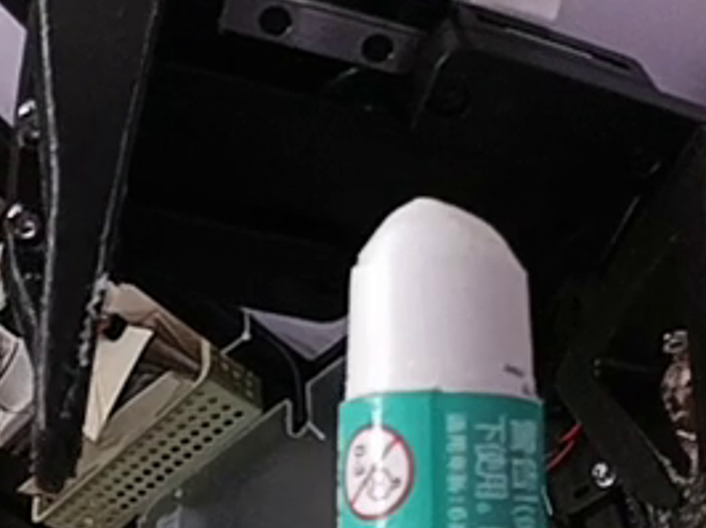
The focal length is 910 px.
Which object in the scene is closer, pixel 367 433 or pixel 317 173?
pixel 367 433

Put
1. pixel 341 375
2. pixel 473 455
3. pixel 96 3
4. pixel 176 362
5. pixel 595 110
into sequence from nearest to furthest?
1. pixel 473 455
2. pixel 96 3
3. pixel 595 110
4. pixel 341 375
5. pixel 176 362

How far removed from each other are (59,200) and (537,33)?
99 millimetres

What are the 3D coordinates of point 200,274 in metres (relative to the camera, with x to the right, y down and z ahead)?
(-0.030, 0.002, 0.180)

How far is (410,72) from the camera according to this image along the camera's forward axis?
17.1 centimetres

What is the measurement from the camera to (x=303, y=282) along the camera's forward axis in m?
0.182

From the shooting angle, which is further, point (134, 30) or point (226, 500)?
point (226, 500)

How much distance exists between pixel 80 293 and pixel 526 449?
0.186 feet

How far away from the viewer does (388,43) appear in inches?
6.65

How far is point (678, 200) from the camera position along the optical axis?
6.39 inches

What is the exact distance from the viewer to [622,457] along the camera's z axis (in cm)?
16.1

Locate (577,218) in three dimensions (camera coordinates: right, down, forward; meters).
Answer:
(0.047, -0.009, 0.185)

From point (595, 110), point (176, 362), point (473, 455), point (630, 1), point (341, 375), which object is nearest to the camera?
point (473, 455)

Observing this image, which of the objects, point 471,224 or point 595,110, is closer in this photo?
point 471,224

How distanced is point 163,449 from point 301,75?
0.705 m

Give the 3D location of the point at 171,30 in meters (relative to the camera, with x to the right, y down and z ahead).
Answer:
(-0.034, -0.043, 0.165)

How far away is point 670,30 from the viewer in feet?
2.073

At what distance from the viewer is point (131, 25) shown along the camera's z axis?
0.431 feet

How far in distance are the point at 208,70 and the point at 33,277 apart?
0.171 ft

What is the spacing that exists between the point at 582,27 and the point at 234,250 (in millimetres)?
520

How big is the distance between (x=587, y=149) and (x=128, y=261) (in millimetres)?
92

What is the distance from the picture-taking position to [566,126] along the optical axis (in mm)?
165

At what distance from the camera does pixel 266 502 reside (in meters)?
0.739
